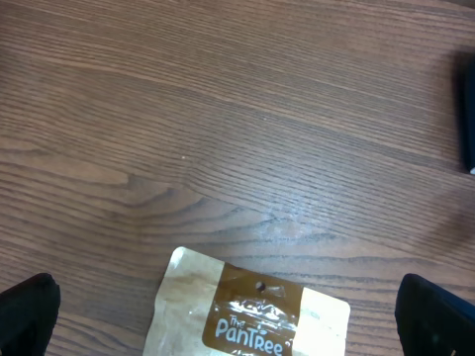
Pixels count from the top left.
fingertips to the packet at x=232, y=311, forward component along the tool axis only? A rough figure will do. Looking down the gripper's axis, the fingertips are behind the packet at x=232, y=311 by 0.11 m.
